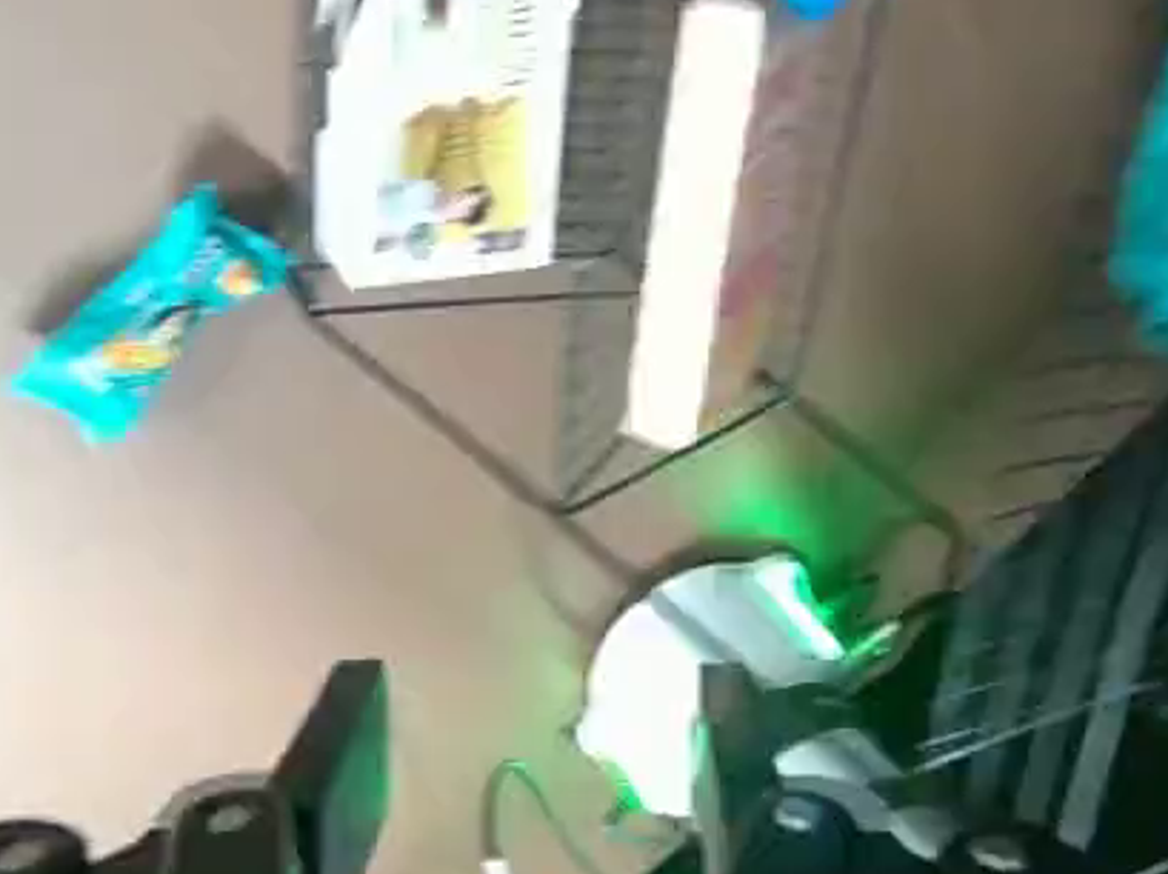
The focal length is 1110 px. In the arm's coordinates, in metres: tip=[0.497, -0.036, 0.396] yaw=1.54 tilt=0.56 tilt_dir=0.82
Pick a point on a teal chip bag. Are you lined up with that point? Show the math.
Teal chip bag: pixel (101, 367)
Where the gripper would land: (202, 77)
Offset right in the image ≈ -0.065 m
Offset up in the image ≈ -0.106 m
Image right, in the arm's axes = (cos(yaw), sin(yaw)) = (cos(1.54), sin(1.54)) = (0.031, 1.000)
Image up, in the arm's axes = (-sin(yaw), cos(yaw)) = (-1.000, 0.031)
Move = offset right × image right + offset up × image up = -0.065 × (0.031, 1.000) + (-0.106) × (-1.000, 0.031) = (0.104, -0.068) m
Goal = tip + move = (0.497, -0.036) + (0.104, -0.068) = (0.601, -0.104) m
Length of the move = √(0.104² + (-0.068)²) = 0.124 m
Lined up (within 0.02 m)? 0.124 ≥ 0.02, so no
